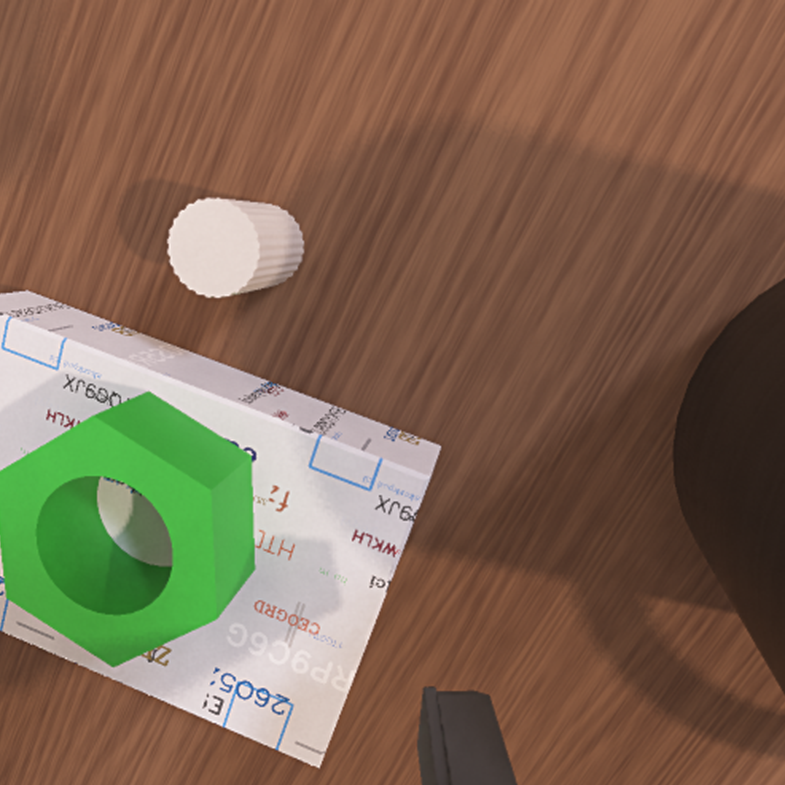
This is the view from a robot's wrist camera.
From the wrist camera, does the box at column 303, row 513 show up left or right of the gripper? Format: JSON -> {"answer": "right"}
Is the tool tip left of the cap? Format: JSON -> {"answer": true}
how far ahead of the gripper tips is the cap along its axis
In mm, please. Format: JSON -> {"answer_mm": 55}
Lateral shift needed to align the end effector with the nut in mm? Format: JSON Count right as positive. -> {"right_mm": -17}
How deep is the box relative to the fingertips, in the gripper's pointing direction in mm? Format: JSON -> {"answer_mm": 43}
